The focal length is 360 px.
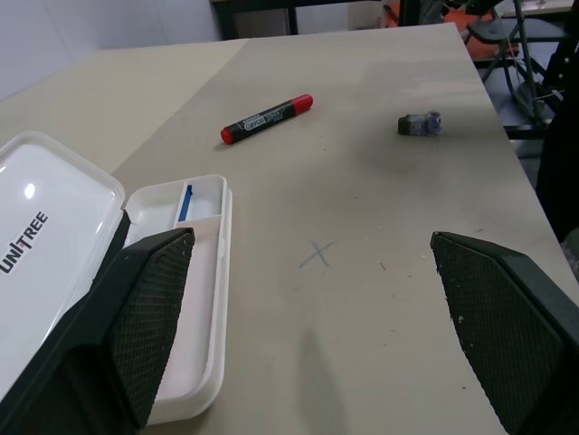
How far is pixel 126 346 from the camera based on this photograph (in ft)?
0.204

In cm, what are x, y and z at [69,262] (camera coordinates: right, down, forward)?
(-14.3, 2.8, 23.0)

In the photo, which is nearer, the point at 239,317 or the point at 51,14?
the point at 239,317

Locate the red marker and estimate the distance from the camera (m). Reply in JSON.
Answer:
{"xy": [266, 119], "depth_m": 0.396}

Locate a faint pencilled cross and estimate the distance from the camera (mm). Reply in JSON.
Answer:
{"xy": [317, 253], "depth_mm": 243}

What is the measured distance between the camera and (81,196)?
0.261m

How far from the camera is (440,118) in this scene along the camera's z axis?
1.116 ft

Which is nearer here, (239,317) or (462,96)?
(239,317)

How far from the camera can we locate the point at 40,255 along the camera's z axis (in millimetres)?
218

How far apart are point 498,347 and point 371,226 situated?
0.187 meters

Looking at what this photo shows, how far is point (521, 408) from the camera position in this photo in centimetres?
6.5

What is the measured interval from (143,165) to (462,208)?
309 millimetres

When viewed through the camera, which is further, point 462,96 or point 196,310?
point 462,96

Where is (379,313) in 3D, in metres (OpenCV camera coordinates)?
(0.051, 0.053, 0.200)

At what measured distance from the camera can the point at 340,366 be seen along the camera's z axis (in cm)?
17.8

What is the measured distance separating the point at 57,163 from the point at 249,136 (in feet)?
0.632

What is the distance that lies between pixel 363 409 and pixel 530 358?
115 mm

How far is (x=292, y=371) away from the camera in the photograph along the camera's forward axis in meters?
0.180

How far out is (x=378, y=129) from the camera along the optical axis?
1.206 feet
